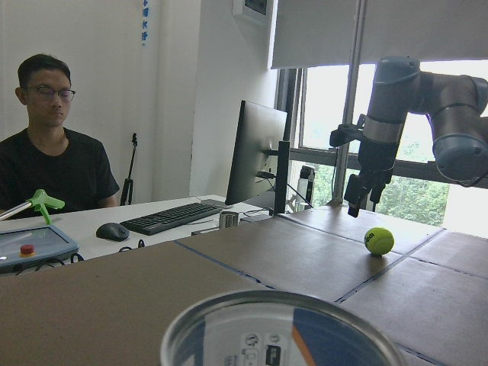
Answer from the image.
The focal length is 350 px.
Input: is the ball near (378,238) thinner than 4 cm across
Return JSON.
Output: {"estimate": false}
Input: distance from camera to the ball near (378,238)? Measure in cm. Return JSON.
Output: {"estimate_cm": 82.4}
